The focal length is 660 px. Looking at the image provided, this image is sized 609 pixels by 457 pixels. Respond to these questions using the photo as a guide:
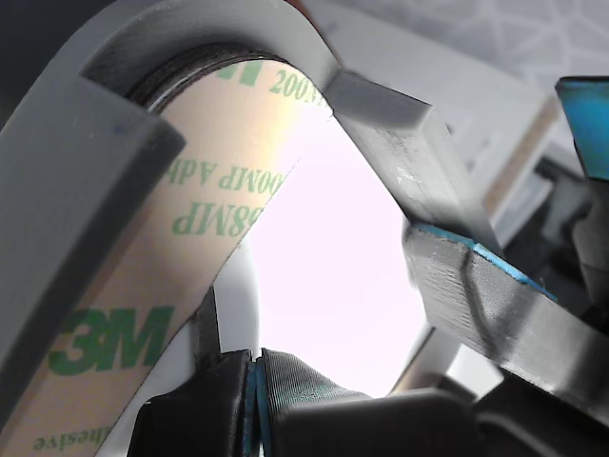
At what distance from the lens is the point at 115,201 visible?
0.069 meters

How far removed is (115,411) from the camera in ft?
0.340

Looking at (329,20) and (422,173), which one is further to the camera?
(329,20)

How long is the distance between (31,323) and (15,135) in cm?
2.7

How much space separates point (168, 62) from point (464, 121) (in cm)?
168.0

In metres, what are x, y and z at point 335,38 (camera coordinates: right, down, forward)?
(0.059, -0.604, 1.853)

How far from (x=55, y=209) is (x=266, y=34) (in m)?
0.048

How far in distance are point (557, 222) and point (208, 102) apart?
6.676ft

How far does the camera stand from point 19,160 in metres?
0.076

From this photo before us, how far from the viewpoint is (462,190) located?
5.11 inches

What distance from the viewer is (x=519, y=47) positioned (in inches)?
77.90

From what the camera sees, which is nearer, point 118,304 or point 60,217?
point 60,217

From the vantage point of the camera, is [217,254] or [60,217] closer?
[60,217]

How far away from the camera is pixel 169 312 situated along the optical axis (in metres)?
0.103

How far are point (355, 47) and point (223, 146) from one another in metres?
1.826

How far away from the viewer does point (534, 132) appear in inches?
66.13

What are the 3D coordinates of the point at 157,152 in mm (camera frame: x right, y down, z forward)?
(-17, -10, 70)

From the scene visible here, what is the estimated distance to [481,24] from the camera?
1.991 metres

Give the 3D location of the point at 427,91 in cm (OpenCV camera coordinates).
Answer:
(30.8, -41.6, 173.9)

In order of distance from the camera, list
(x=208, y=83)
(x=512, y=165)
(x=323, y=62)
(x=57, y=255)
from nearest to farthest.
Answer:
(x=57, y=255), (x=208, y=83), (x=323, y=62), (x=512, y=165)

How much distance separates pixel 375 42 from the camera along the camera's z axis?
72.81 inches

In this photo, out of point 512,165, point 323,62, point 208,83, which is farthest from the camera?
point 512,165
